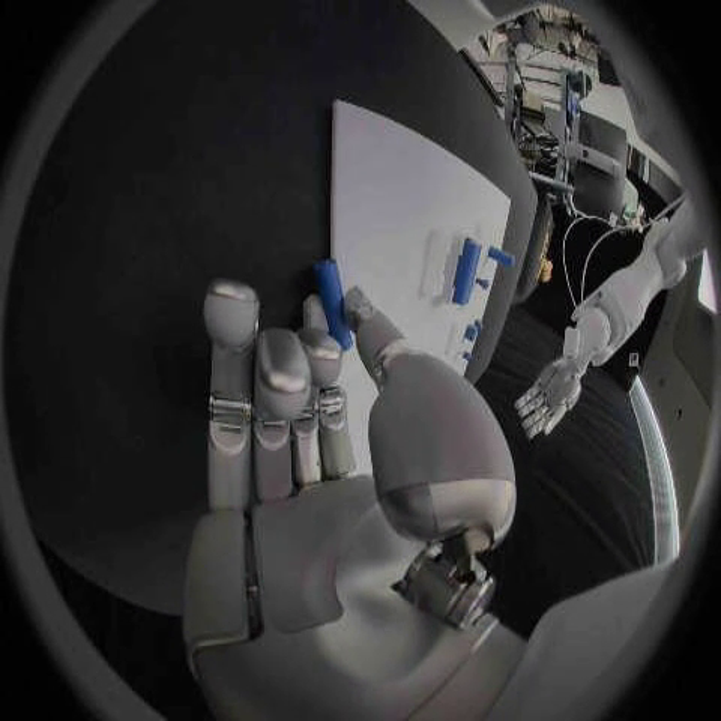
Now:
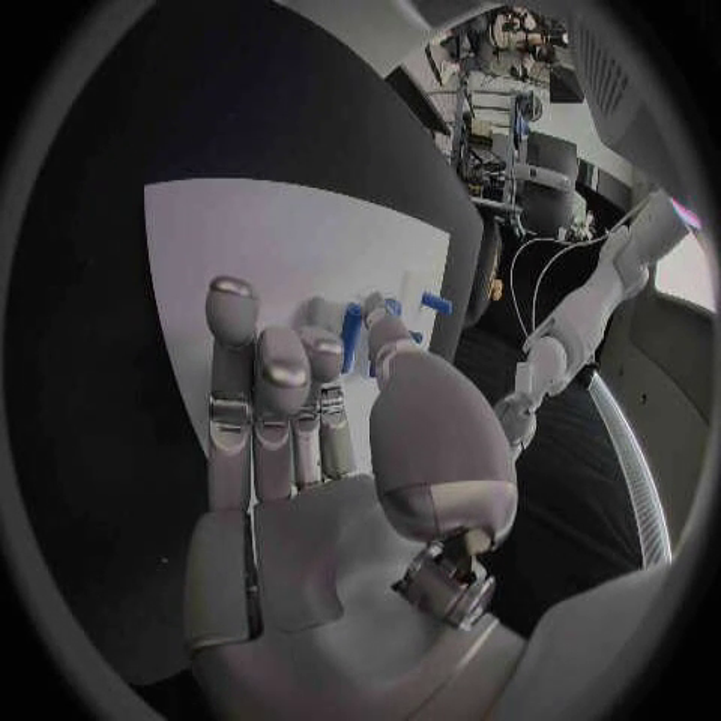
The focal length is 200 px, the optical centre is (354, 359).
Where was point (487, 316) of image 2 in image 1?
[534, 297]
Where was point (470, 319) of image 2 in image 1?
[519, 295]
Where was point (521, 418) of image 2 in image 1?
[567, 381]
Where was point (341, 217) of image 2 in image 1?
[442, 160]
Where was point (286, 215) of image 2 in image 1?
[412, 148]
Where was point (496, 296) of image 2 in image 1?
[545, 277]
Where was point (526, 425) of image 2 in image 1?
[571, 387]
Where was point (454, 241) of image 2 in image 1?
[512, 204]
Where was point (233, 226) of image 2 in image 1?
[382, 143]
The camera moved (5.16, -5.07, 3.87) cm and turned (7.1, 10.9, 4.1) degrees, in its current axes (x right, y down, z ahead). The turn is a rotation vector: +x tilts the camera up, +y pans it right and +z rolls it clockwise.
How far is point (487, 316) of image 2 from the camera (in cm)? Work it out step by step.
In image 1: (534, 297)
Lens distortion: too large to triangulate
Depth ≈ 257.8 cm
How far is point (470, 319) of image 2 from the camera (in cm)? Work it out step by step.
In image 1: (519, 295)
Lens distortion: too large to triangulate
Depth ≈ 132.8 cm
